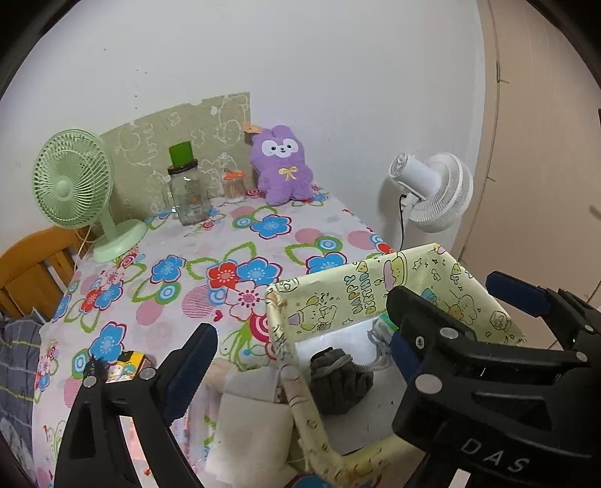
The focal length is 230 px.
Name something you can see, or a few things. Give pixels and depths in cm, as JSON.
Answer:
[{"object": "floral tablecloth", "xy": [210, 263], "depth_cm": 37.5}, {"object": "cream folded cloth", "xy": [244, 417], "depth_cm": 17.0}, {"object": "purple plush bunny", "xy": [282, 169], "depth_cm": 50.6}]

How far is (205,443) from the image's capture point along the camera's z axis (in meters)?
0.16

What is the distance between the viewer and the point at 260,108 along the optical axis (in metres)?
0.51

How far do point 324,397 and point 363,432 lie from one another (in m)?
0.05

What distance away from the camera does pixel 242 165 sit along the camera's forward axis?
590 mm

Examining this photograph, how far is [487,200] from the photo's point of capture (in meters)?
0.84

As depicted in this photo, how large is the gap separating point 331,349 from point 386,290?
0.09 meters

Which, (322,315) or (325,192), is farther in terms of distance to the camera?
(325,192)

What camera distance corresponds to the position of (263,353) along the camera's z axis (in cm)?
24.7

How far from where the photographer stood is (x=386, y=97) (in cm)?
58.3

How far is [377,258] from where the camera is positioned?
0.21 meters

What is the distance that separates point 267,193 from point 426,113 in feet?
2.31

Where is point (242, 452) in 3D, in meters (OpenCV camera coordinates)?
(-0.051, 0.161, 0.141)

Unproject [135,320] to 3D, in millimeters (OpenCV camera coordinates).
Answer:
(-255, 89, 276)

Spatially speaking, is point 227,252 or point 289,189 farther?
point 289,189

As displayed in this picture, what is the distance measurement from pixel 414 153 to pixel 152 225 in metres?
0.93

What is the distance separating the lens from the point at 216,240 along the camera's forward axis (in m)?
0.43

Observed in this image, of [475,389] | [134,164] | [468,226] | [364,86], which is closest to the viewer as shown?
[475,389]
